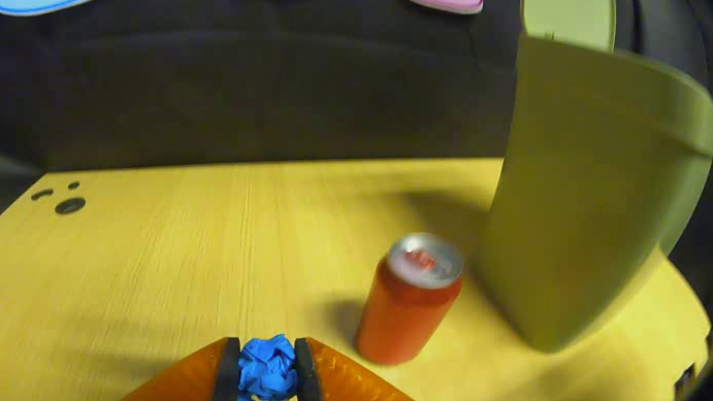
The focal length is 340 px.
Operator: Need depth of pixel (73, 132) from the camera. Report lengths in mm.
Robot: 358 mm
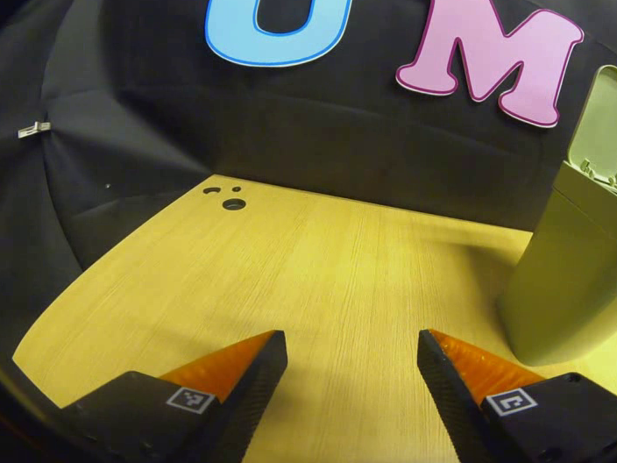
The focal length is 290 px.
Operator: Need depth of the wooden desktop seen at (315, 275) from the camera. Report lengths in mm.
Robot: 452 mm
